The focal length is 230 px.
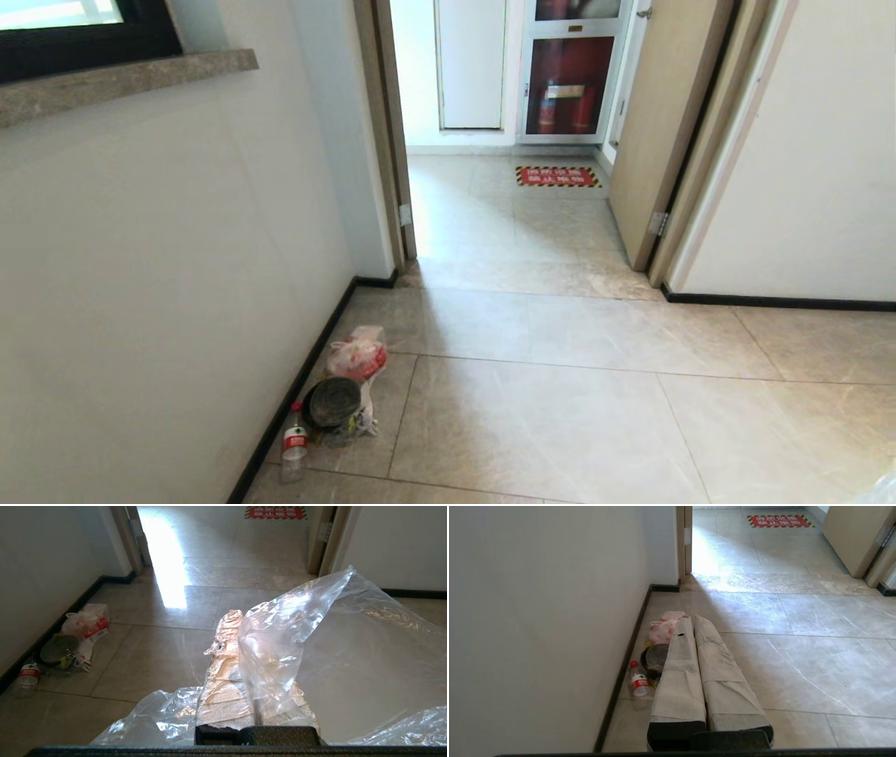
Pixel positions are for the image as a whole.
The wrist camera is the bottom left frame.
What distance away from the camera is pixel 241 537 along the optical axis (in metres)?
1.877

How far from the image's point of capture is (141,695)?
0.856 m

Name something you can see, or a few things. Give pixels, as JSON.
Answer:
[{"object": "trash bag", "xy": [279, 639]}]

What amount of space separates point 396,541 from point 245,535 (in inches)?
44.60

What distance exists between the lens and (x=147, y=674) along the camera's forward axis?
0.929 m

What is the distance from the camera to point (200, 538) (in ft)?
6.205

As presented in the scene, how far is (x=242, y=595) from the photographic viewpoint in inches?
50.68

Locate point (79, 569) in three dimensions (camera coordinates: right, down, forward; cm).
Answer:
(-79.7, -34.9, 123.8)

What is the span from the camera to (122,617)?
3.918 feet

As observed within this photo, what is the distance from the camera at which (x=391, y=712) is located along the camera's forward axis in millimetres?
778

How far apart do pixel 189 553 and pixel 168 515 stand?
95.2cm

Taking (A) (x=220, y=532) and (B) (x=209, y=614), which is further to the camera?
(A) (x=220, y=532)

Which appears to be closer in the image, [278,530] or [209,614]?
[209,614]

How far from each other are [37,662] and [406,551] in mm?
1733

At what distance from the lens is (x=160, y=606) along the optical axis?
4.088 ft

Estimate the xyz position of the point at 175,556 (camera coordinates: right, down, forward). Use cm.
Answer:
(-36.1, -55.9, 166.3)

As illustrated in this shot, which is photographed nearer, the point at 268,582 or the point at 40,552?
the point at 40,552

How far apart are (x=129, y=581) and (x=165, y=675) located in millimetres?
792
